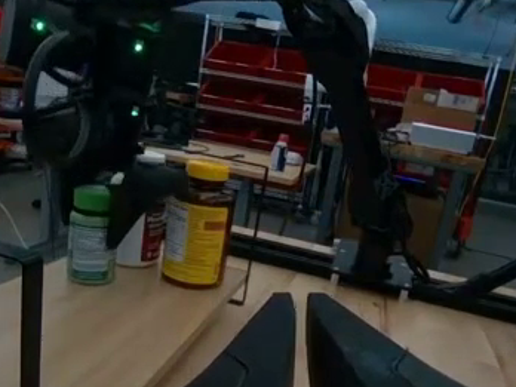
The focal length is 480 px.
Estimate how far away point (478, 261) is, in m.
3.379
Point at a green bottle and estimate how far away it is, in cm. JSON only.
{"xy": [89, 254], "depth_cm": 47.8}
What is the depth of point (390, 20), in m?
4.530
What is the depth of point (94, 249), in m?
0.477
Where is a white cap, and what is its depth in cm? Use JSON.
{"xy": [159, 157], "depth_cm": 51.5}
